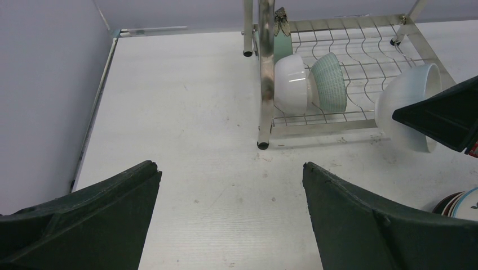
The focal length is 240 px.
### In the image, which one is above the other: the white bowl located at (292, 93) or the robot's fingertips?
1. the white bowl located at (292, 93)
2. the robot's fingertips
1.

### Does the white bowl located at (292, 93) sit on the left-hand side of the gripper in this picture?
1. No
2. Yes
1.

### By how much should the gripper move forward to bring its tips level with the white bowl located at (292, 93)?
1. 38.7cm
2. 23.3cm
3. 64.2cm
2.

